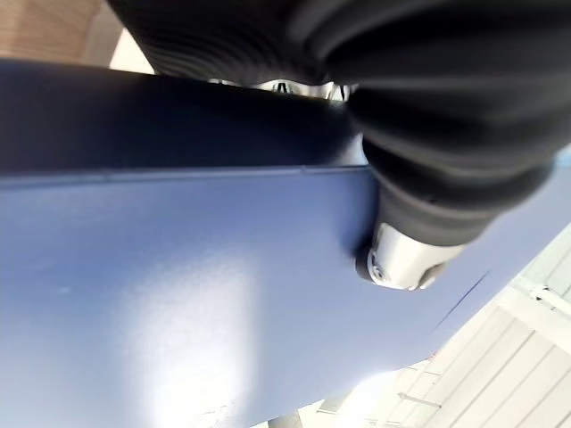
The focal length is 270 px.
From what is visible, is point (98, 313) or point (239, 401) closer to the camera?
point (98, 313)

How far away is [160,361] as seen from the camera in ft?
0.318

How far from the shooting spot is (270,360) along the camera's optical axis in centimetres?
13.4

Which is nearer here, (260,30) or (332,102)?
(260,30)

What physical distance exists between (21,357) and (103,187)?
0.060 metres

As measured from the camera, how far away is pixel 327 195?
73 mm

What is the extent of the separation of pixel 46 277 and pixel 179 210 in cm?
3.2

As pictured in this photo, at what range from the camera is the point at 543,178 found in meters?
0.060

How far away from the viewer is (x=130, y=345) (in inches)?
3.34

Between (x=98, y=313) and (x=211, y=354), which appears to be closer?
(x=98, y=313)

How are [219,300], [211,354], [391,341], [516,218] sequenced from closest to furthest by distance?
[219,300]
[211,354]
[516,218]
[391,341]

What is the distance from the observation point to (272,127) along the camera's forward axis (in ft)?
0.252

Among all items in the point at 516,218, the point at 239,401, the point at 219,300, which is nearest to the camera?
the point at 219,300

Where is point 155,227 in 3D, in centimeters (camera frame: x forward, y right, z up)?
(6.1, -3.1, -0.1)

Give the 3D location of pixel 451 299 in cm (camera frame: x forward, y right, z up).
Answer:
(18.5, 10.7, -5.3)

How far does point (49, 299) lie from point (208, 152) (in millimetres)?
50

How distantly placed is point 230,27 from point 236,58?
11mm

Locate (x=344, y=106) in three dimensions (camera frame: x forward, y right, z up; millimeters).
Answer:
(101, 19, 42)

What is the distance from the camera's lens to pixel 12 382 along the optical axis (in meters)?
0.076

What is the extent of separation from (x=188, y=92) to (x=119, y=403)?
121 mm

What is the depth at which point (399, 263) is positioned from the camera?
0.271 ft

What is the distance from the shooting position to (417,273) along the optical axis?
3.35 inches

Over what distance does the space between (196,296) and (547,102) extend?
0.294 ft
